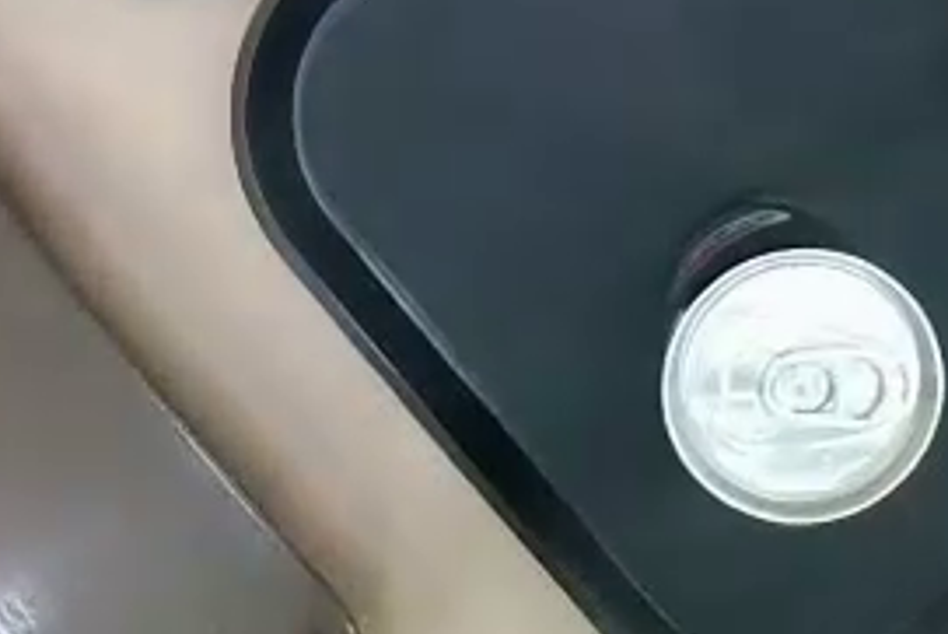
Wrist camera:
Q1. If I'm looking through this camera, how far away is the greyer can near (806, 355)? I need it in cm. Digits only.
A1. 22.8

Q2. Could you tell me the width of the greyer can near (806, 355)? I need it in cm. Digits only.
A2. 5.2

